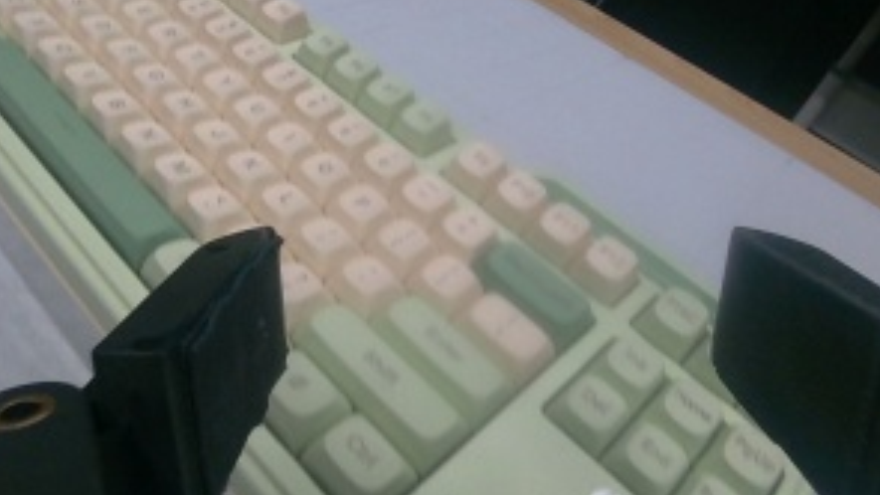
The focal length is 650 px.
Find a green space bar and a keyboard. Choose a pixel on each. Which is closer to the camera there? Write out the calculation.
Green space bar: at (114, 198), depth ≈ 18.5 cm
Keyboard: at (508, 454), depth ≈ 16.4 cm
Depths: 16.4 < 18.5
Closer to the camera: keyboard
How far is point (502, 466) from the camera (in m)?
0.161
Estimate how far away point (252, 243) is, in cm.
9.2
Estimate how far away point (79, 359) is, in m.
0.178
